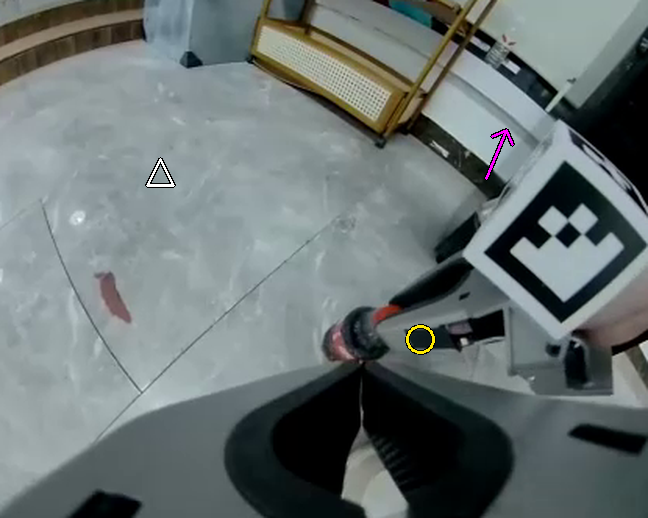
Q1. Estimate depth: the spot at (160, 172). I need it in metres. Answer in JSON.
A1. {"answer_m": 0.414}

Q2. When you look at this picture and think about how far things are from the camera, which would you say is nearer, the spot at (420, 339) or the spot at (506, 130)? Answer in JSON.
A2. {"answer": "spot at (420, 339)"}

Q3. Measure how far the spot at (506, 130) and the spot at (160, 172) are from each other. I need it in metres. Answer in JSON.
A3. {"answer_m": 1.083}

